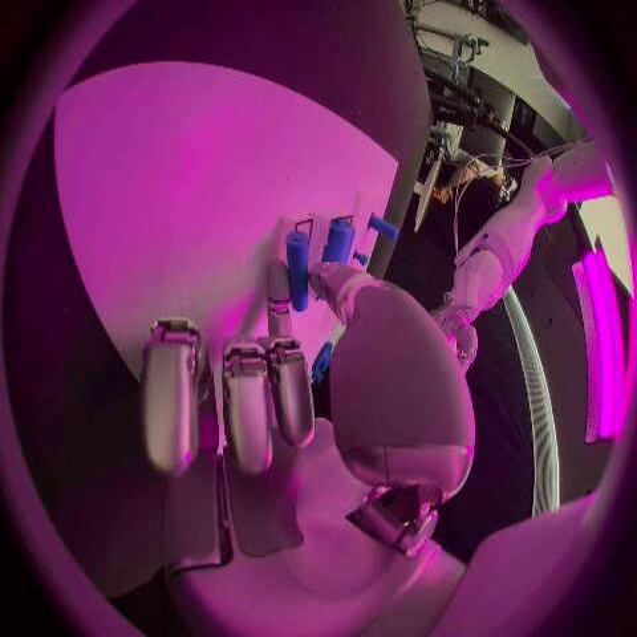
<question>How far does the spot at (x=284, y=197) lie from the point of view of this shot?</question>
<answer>It's about 10.9 centimetres away.</answer>
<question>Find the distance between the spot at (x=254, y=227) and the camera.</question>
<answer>The spot at (x=254, y=227) sits about 10.0 centimetres away.</answer>
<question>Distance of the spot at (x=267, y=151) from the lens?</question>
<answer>That's 8.2 centimetres.</answer>
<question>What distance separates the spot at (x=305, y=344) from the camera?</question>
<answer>I'd estimate 25.9 centimetres.</answer>
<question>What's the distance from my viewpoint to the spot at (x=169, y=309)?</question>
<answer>Around 7.4 centimetres.</answer>
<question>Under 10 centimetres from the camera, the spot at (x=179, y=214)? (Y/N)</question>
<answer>Y.</answer>
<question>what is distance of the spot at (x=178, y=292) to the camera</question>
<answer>The camera is 7.6 centimetres from the spot at (x=178, y=292).</answer>
